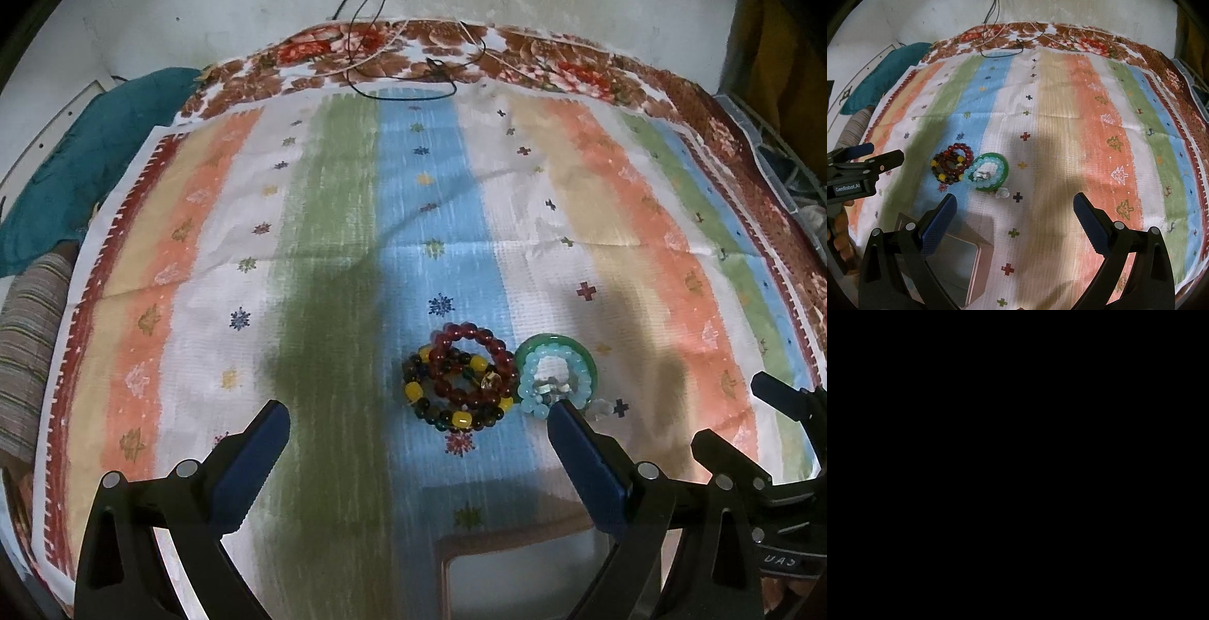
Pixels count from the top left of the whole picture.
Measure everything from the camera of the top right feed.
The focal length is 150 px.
<question>What's the distance from my viewpoint to pixel (x=1102, y=174)? Round it. Tell me briefly.</question>
<answer>23 centimetres from the camera.</answer>
<question>How far does the camera sit from pixel (x=1082, y=127)? Round it. Answer in a sentence.</question>
<answer>The camera is 28 centimetres from pixel (x=1082, y=127).</answer>
<question>How far would I have to move to get from pixel (x=1057, y=107) to pixel (x=1130, y=211) in a straight line? Round it. Tell me briefly.</question>
<answer>About 26 centimetres, straight-line.</answer>
